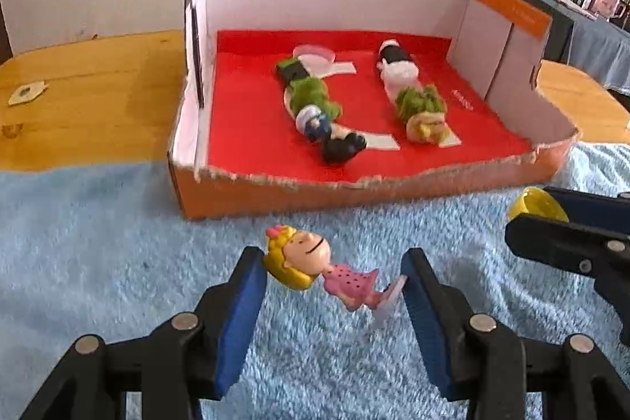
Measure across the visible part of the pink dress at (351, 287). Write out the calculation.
Physical span: about 1.8 cm
Edge pixels: (324, 283), (374, 291)
Apparent span = sqrt((374 - 324)^2 + (291 - 283)^2) = 51 px
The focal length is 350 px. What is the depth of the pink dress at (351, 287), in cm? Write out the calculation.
Distance = focal length * physical span / apparent span = 350 * 1.8 / 51 = 12.4 cm
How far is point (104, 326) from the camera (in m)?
0.13
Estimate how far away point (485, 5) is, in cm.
29.4
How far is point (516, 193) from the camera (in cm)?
22.4
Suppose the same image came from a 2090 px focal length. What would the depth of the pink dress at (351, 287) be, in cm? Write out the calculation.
Distance = focal length * physical span / apparent span = 2090 * 1.8 / 51 = 73.8 cm
